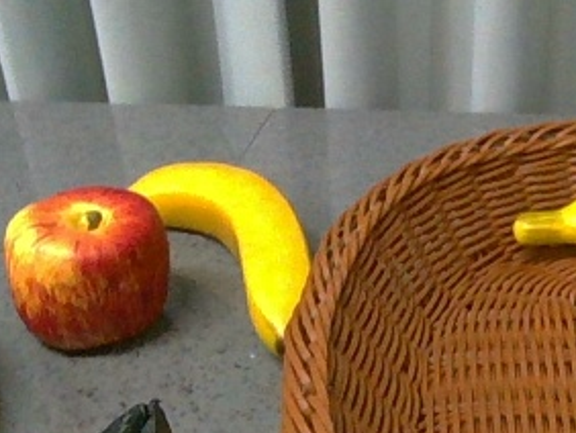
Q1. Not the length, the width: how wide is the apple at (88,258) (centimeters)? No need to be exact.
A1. around 7cm

